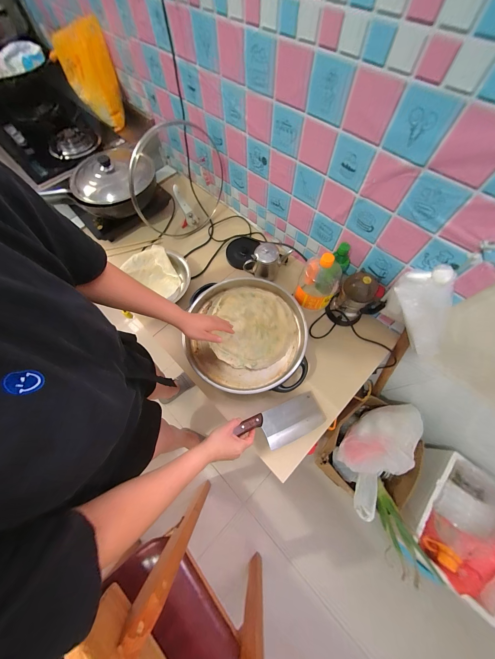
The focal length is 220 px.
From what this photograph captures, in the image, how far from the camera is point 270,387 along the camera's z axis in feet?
1.956

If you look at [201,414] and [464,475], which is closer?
[464,475]

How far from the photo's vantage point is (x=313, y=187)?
62.6 centimetres

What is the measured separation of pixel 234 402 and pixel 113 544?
435 mm

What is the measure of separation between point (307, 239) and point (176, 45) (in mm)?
658

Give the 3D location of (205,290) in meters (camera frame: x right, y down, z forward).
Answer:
(-0.137, -0.129, 0.725)

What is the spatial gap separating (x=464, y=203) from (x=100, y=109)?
1363 mm

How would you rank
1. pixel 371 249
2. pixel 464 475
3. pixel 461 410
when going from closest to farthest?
pixel 371 249, pixel 461 410, pixel 464 475

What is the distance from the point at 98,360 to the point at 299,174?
0.680 m

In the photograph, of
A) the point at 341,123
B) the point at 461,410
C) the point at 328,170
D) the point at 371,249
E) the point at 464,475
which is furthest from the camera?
the point at 464,475

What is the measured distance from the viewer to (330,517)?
43.32 inches

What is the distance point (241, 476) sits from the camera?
3.854 feet

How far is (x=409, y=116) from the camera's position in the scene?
39.2 centimetres

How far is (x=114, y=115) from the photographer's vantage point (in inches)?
39.52

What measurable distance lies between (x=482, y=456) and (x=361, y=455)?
45.2cm

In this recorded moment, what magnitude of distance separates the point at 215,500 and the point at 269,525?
0.947 feet

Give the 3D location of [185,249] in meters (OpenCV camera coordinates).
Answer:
(-0.260, -0.337, 0.931)

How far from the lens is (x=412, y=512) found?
0.866m

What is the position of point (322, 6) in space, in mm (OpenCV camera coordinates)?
(127, -545, 375)

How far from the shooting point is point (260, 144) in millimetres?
653

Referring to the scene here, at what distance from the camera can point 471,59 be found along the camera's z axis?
1.023ft

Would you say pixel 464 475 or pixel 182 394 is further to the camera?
pixel 182 394

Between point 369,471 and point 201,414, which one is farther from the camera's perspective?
point 201,414
